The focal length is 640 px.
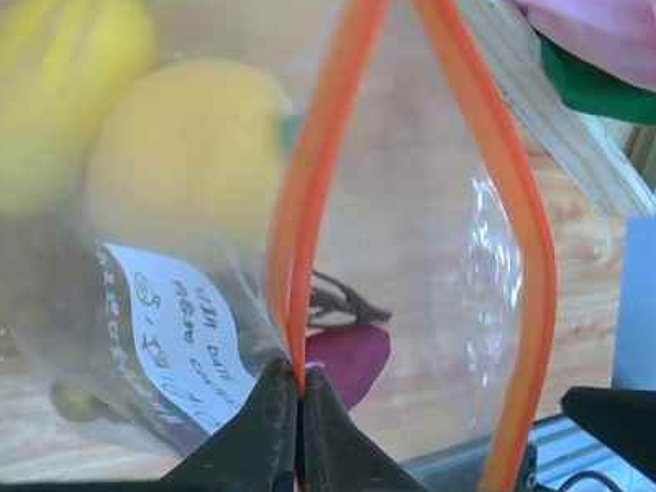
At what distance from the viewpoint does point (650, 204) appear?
2.006 feet

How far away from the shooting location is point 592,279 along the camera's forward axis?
26.12 inches

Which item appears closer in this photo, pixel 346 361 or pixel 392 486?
pixel 392 486

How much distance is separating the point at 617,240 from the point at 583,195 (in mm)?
86

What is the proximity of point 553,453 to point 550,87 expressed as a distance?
0.366 m

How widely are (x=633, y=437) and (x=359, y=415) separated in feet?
0.872

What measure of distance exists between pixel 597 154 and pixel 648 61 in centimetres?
17.4

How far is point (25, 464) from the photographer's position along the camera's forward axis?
1.087ft

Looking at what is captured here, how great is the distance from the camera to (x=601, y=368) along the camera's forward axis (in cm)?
69.2

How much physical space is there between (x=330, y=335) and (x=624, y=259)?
55.9 cm

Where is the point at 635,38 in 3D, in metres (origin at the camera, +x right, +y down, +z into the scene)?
(0.183, -0.123, 0.398)

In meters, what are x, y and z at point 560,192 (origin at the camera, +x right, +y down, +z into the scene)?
(0.217, -0.049, 0.613)

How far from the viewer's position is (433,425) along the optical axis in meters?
0.531

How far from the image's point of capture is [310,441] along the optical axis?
98 mm

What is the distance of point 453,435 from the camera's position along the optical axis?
0.546 metres

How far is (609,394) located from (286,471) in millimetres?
192

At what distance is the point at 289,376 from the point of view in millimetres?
132

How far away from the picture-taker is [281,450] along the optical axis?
94mm

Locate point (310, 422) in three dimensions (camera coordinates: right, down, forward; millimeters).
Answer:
(-3, 30, 107)
